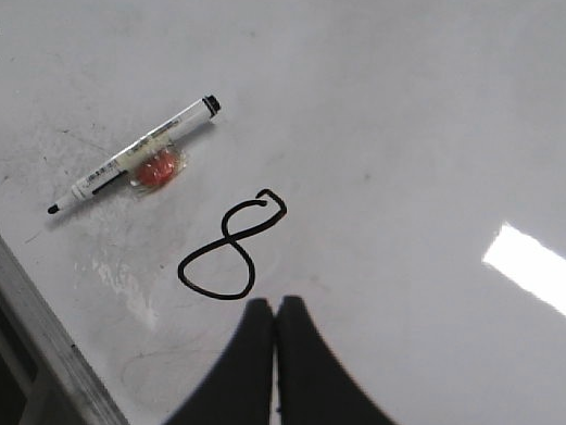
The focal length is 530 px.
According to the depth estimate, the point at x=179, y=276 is 14 in from the camera.
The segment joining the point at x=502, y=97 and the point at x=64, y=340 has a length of 13 in.
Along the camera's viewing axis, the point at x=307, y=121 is 15 in out.
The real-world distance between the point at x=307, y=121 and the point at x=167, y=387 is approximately 8 in.
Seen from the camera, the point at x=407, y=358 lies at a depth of 12 in.
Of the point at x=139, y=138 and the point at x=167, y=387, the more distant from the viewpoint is the point at x=139, y=138.
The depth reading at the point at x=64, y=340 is 13 in.
